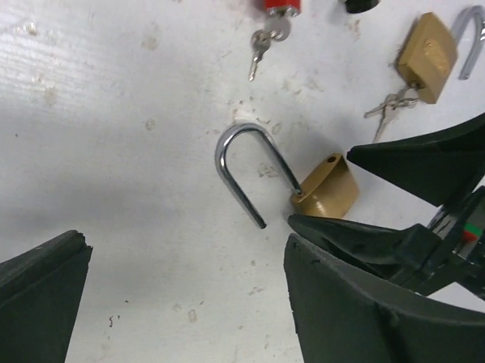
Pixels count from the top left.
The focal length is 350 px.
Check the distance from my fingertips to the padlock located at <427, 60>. Approx. 11.5 inches
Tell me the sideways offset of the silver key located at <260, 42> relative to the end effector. 1.9 inches to the right
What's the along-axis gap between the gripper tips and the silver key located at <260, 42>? Approx. 5.9 inches
